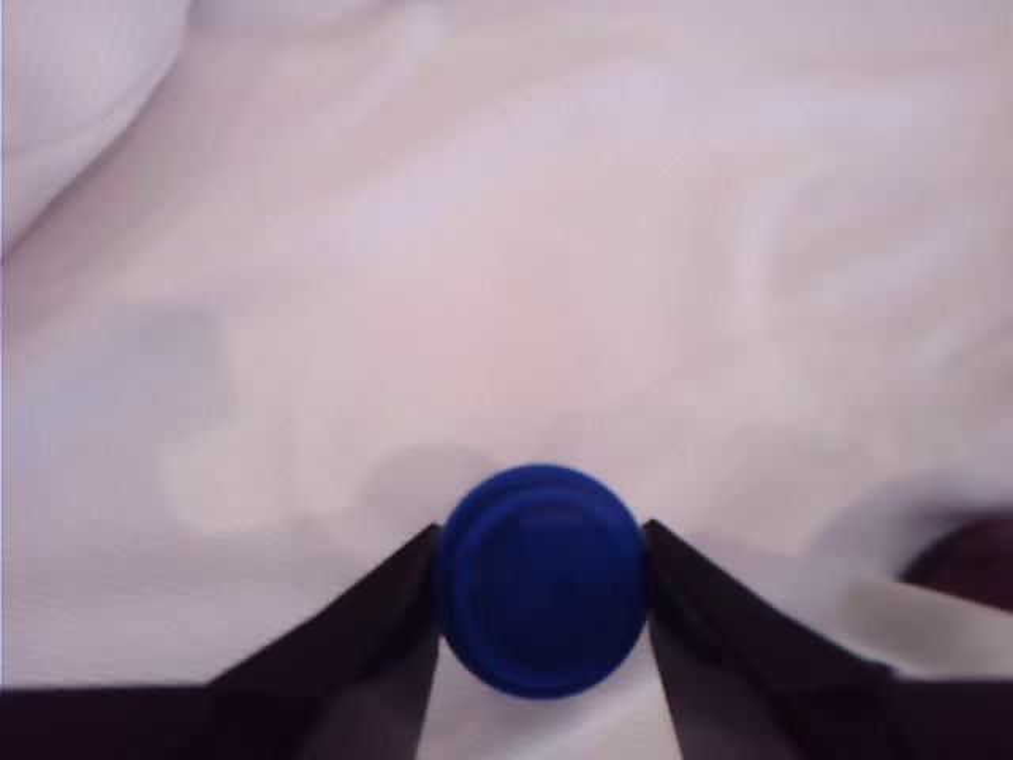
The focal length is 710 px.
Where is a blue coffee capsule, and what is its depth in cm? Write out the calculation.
Location: (540, 577)
Opposite edges: (533, 465), (545, 698)
Size in the image = √((545 − 533)² + (698 − 465)²) = 233 px
Actual size ≈ 3.5 cm
Distance from the camera = focal length × actual size / size in the image = 710 × 3.5 / 233 = 10.7 cm
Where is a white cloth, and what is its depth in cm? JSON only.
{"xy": [523, 269], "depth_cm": 18.9}
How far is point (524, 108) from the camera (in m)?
0.193
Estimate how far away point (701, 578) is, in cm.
10.5
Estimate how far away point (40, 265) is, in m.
0.168
